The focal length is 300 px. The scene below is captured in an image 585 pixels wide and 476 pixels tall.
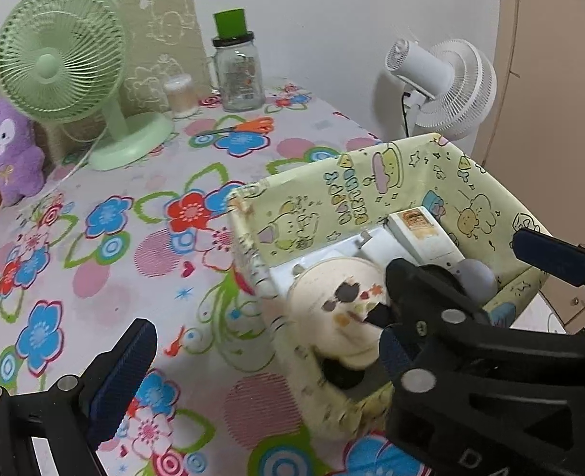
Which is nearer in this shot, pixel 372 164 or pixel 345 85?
pixel 372 164

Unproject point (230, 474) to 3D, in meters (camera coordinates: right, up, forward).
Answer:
(-0.038, -0.164, 0.153)

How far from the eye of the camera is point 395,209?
0.868 ft

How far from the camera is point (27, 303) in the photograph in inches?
9.62

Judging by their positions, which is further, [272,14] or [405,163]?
[272,14]

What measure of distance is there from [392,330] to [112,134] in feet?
1.71

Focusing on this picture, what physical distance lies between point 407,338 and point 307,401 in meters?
0.05

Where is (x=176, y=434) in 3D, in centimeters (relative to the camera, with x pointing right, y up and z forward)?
(-8.3, -14.6, 17.1)

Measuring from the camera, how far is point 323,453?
0.534 ft

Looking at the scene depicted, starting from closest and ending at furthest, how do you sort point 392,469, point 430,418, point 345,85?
point 430,418 → point 392,469 → point 345,85

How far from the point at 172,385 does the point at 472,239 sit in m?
0.28

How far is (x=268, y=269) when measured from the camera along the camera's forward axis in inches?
5.81

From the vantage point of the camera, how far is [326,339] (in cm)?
17.3

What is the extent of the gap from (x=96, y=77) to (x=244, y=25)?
0.820 ft

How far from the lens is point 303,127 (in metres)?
0.43

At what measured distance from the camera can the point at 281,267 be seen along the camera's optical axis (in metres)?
0.25

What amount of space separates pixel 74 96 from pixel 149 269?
265mm

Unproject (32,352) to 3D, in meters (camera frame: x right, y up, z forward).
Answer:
(-0.275, -0.124, 0.204)

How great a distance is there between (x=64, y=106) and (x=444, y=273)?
1.566 ft

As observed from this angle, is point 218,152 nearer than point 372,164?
No

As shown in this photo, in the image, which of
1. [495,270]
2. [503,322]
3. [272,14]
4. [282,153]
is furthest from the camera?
[272,14]

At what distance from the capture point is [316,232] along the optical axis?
239 millimetres

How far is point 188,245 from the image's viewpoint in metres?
0.29
